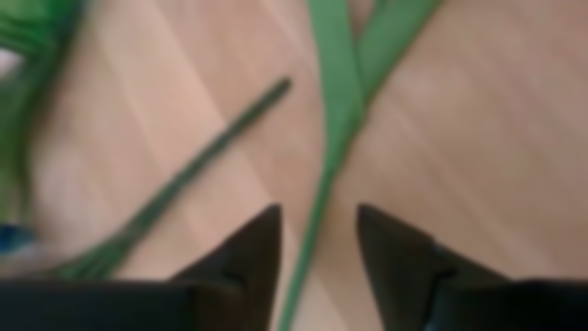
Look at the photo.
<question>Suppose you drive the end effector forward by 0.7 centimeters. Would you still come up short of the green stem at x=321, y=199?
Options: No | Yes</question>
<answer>Yes</answer>
